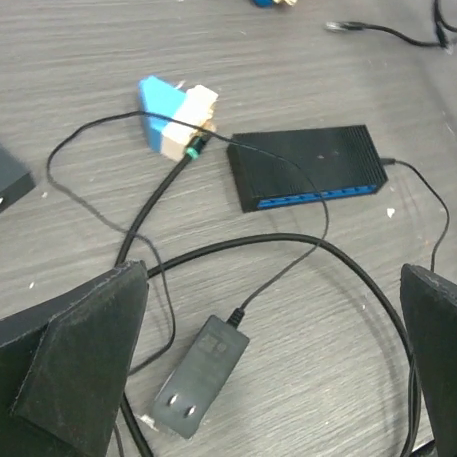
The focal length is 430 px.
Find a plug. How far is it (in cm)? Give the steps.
Location: (199, 377)
Edges: (168, 427), (230, 324)
Size in the image = √((230 − 168)² + (427 − 324)²) = 120 px
Real size ≈ 7.1 cm
Depth = focal length × real size / size in the image = 430 × 7.1 / 120 = 25.4 cm
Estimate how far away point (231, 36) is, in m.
0.46
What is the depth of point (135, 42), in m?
0.42
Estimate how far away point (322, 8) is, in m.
0.53
